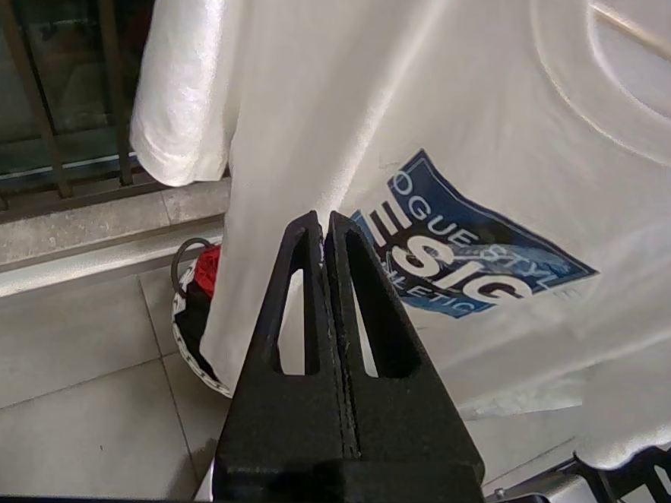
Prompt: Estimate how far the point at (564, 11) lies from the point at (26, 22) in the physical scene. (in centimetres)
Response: The distance is about 69.9 cm.

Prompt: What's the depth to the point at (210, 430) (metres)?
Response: Maybe 1.052 m.

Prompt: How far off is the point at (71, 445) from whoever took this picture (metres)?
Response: Its depth is about 0.952 m.

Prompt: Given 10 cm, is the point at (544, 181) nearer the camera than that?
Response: no

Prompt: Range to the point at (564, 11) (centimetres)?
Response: It's 20.9 cm away.

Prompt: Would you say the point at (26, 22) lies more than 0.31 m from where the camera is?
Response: yes

